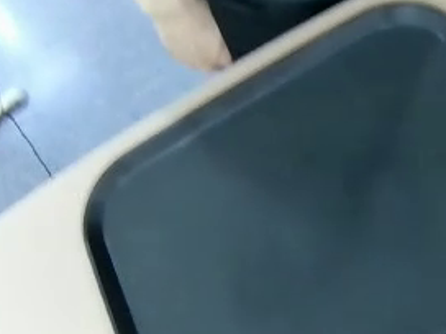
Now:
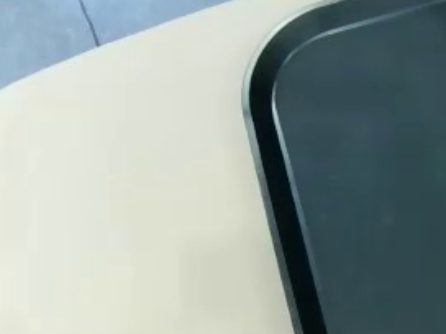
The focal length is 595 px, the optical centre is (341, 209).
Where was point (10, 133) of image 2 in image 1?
out of view
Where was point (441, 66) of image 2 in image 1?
[207, 176]
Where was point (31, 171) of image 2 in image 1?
out of view
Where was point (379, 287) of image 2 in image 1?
out of view
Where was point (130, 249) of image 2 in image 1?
out of view
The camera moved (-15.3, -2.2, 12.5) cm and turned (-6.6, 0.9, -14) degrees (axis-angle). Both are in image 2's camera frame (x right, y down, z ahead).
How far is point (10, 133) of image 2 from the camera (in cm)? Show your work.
In image 1: out of view, so can't triangulate
Depth ≈ 35.2 cm
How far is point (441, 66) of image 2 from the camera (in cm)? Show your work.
In image 1: (207, 176)
Lens distortion: too large to triangulate
Depth ≈ 32.6 cm
